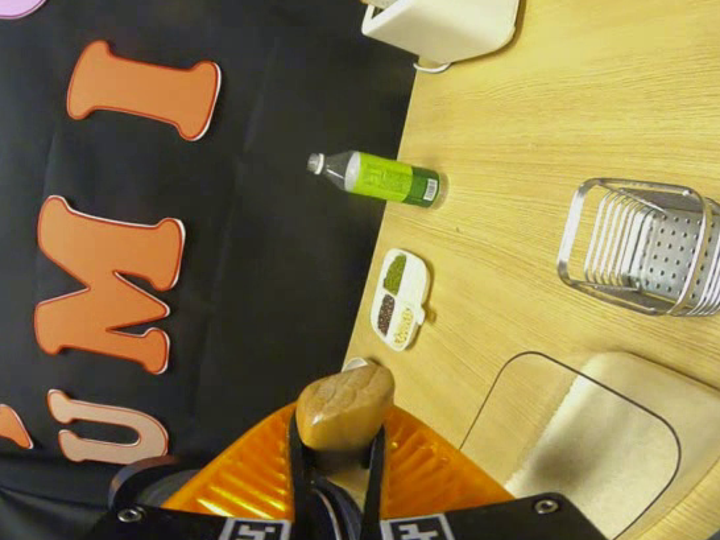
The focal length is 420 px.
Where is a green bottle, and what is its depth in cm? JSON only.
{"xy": [380, 177], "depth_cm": 54.6}
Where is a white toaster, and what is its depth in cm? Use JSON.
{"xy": [446, 1], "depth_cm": 40.5}
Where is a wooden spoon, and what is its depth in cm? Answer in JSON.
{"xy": [343, 407], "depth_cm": 10.8}
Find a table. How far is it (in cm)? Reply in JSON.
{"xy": [670, 87], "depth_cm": 23.5}
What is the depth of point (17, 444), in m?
0.655
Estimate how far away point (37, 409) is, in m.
0.689
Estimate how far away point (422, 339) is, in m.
0.569
